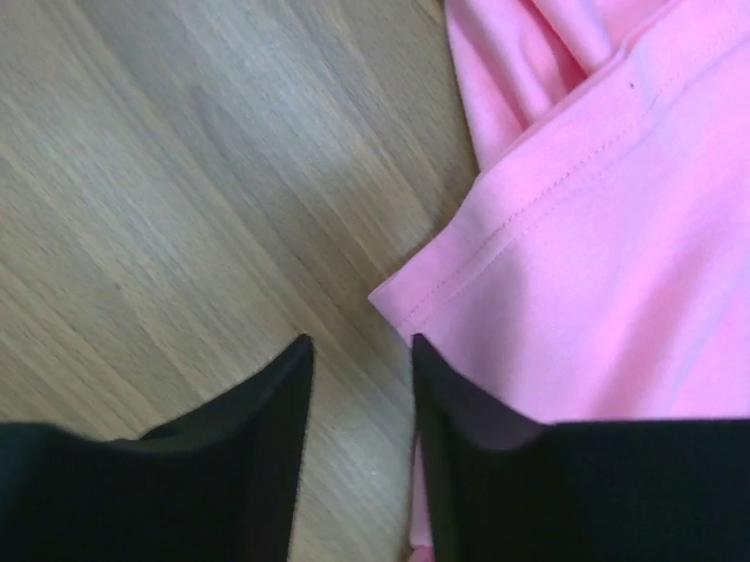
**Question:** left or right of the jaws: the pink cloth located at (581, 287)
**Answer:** Right

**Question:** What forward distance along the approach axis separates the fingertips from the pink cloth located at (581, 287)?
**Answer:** 1.8 cm

